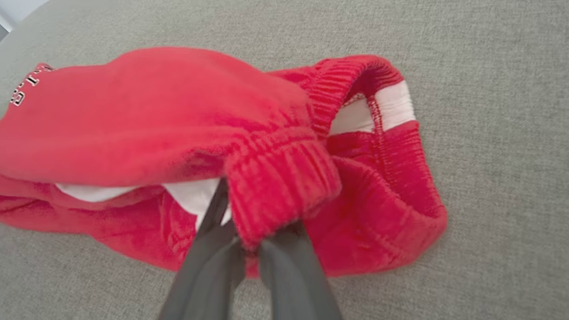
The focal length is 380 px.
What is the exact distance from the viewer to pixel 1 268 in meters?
0.211

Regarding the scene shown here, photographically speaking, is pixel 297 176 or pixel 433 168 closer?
pixel 297 176

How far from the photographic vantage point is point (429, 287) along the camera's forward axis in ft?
0.419

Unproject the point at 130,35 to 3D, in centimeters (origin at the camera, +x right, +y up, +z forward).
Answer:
(-12.7, 10.3, 30.0)

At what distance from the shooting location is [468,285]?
124 millimetres

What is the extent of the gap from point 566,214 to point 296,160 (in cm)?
9.8

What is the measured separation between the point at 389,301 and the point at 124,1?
37.2 centimetres

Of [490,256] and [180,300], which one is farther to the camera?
[490,256]

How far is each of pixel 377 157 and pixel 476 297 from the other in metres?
0.058

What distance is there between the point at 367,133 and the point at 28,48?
0.405 metres

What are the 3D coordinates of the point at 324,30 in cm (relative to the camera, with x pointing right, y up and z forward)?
(2.3, 7.5, 21.6)

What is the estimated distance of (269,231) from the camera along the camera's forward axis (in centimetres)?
7.7

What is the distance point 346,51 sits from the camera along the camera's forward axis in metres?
0.200

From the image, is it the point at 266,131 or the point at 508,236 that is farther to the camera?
the point at 508,236

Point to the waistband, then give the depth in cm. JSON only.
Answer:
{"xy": [280, 167], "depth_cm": 8.2}

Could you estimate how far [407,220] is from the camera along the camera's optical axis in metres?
0.124

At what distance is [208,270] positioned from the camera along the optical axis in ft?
0.226

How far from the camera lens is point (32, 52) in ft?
1.220
